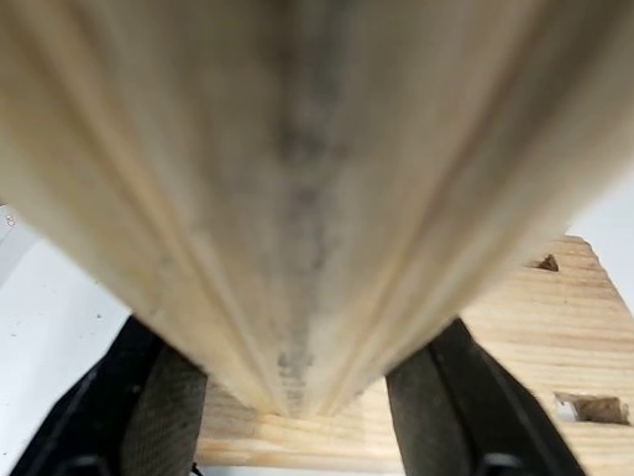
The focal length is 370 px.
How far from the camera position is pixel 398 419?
7.7 cm

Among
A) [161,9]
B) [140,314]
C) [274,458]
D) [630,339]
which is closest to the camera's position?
[161,9]

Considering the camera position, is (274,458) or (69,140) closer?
(69,140)

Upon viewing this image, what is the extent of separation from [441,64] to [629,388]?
0.551 feet

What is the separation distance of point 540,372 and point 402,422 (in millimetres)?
98

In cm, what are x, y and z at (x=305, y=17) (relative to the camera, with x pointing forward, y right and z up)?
(3.3, -0.1, 1.8)

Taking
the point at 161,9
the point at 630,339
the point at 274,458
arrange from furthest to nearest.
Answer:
the point at 630,339, the point at 274,458, the point at 161,9

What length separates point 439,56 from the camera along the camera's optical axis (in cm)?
3.6

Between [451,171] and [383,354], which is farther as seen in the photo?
[383,354]

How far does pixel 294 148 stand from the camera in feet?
0.129

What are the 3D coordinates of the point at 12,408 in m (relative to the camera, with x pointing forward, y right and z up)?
(0.140, -0.120, -0.067)

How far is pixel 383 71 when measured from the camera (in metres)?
0.036

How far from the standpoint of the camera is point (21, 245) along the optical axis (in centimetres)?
19.1

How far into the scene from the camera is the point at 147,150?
0.040 metres

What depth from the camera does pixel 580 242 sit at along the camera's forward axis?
0.637 ft

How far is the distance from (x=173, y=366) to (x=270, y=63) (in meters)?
0.056

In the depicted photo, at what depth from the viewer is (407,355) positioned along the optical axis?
0.235 ft

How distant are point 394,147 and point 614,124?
2.6cm

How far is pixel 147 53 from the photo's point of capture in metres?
0.035

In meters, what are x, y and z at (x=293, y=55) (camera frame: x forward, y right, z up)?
(0.035, -0.002, 0.016)

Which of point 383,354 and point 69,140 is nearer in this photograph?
point 69,140

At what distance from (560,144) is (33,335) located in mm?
199
